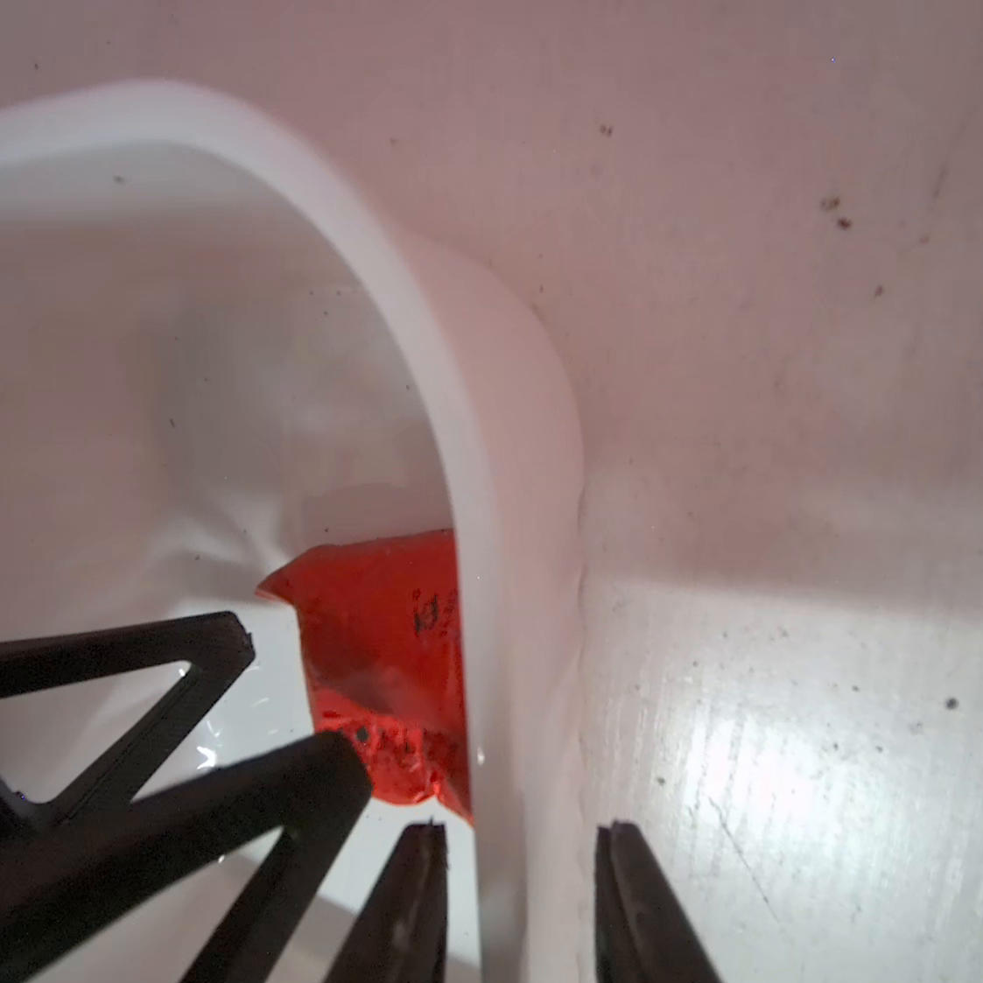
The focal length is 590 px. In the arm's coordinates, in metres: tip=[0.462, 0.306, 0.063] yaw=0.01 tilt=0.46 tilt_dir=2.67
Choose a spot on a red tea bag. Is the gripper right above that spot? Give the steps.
Red tea bag: pixel (376, 596)
Going straight down, the gripper lands at: (541, 860)
Error right in the picture ≈ -0.051 m
Error up in the picture ≈ 0.027 m
Picture right, in the arm's axes = (cos(yaw), sin(yaw)) = (cos(0.01), sin(0.01)) = (1.000, 0.010)
Picture up, in the arm's axes = (-sin(yaw), cos(yaw)) = (-0.010, 1.000)
Move = error right × picture right + error up × picture up = -0.051 × (1.000, 0.010) + 0.027 × (-0.010, 1.000) = (-0.051, 0.026) m
New position = tip + move = (0.462, 0.306) + (-0.051, 0.026) = (0.411, 0.332) m
Length of the move = √((-0.051)² + 0.026²) = 0.057 m
Lined up (within 0.02 m)? 0.057 ≥ 0.02, so no
